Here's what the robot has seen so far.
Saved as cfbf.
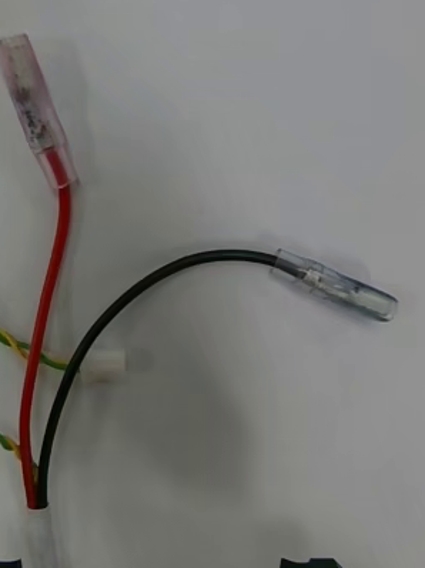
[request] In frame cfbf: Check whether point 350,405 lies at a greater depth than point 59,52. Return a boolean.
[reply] True
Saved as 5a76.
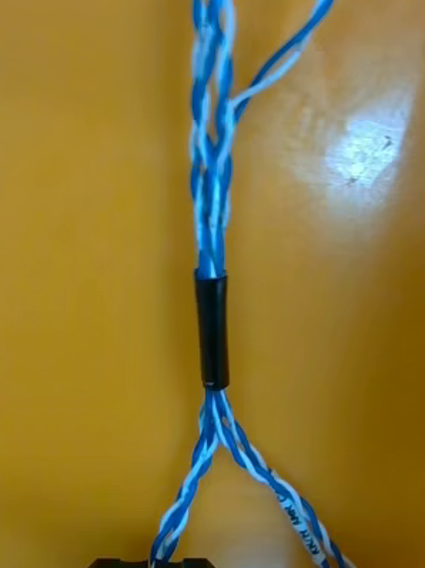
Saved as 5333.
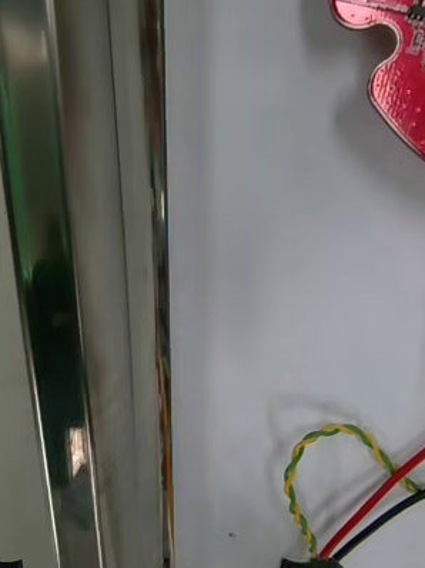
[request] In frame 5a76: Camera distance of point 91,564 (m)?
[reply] Around 0.100 meters.
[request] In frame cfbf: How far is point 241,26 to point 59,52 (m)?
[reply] Around 0.029 meters.
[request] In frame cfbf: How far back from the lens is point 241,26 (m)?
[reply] Around 0.088 meters.
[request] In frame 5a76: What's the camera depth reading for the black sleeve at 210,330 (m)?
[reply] Around 0.097 meters.
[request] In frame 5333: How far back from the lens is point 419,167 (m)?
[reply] Around 0.118 meters.
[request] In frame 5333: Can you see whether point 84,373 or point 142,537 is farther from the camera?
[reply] Point 142,537.
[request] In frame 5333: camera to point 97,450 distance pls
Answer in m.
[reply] Around 0.110 meters.
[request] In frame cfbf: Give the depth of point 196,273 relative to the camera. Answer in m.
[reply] Around 0.101 meters.
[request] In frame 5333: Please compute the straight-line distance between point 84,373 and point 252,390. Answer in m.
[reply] Around 0.048 meters.
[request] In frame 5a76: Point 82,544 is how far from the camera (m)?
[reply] Around 0.104 meters.
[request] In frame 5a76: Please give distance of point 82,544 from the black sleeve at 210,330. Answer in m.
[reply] Around 0.049 meters.
